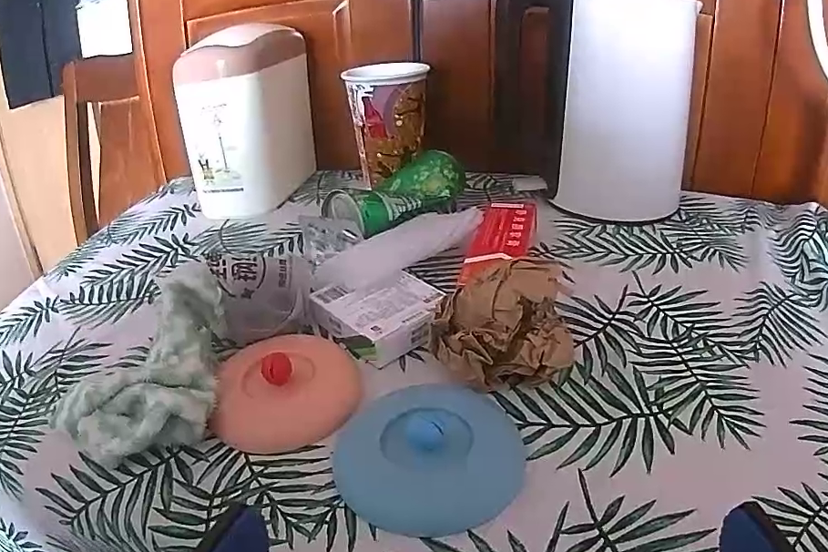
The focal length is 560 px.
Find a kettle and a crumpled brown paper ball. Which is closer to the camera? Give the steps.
Kettle: pixel (618, 95), depth ≈ 43.7 cm
Crumpled brown paper ball: pixel (506, 332), depth ≈ 29.8 cm
Comparison: 29.8 < 43.7
Closer: crumpled brown paper ball
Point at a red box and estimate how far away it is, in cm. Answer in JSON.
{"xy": [503, 235], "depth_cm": 41.1}
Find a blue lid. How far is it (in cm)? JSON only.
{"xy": [429, 457], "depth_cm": 26.5}
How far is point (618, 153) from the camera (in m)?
0.466
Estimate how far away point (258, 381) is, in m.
0.308
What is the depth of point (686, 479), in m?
0.267
